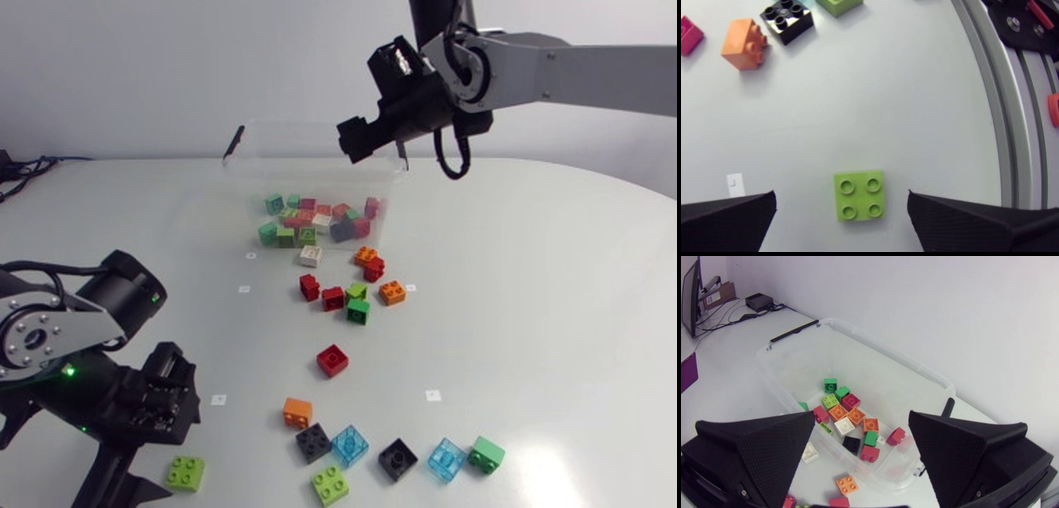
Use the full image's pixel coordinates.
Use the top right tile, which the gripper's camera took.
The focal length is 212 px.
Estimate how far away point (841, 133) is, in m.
0.150
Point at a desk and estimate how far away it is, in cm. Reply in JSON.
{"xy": [925, 102], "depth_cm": 15.0}
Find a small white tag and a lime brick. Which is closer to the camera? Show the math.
Small white tag: at (734, 184), depth: about 15.0 cm
Lime brick: at (859, 196), depth: about 12.8 cm
Depths: 12.8 < 15.0
Closer: lime brick
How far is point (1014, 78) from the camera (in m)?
0.112
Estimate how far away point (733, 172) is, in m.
0.151
